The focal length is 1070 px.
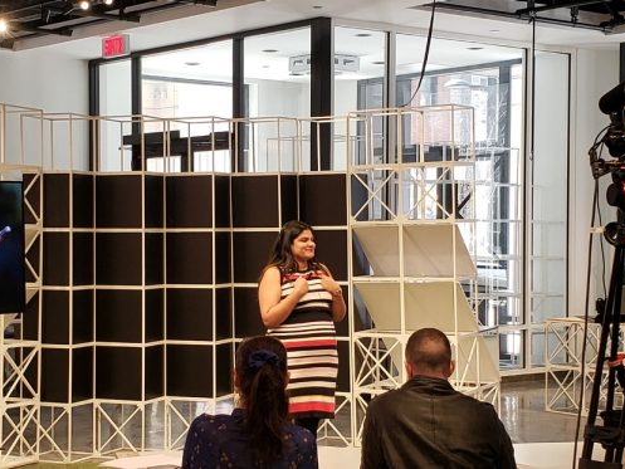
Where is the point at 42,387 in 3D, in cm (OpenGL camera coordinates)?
(-173, -98, -680)

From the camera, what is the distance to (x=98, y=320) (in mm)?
6826

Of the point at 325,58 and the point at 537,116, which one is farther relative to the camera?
the point at 537,116

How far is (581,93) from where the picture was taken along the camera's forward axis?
429 inches

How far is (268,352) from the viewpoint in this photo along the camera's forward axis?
2.96 metres

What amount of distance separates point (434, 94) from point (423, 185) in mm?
3800

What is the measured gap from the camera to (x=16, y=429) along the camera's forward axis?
662 centimetres

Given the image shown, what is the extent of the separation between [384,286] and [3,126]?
2.59m

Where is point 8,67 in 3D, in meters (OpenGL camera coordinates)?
(-3.12, 1.72, -10.89)

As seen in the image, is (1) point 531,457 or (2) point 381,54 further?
(2) point 381,54

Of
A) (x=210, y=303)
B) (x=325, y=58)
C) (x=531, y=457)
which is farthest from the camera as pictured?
(x=325, y=58)

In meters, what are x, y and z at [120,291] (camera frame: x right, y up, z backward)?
(-1.22, -0.36, -6.79)

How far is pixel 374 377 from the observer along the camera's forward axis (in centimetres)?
781

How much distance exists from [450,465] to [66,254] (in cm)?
435

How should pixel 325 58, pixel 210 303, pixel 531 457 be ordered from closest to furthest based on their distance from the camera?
pixel 531 457 < pixel 210 303 < pixel 325 58

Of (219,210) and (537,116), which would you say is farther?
(537,116)

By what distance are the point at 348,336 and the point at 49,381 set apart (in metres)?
1.93

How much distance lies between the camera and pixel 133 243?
676 centimetres

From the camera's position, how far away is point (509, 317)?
10659 millimetres

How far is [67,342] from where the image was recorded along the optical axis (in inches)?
264

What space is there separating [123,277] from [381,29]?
12.7ft

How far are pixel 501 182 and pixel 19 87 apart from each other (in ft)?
16.3

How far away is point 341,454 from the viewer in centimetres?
576
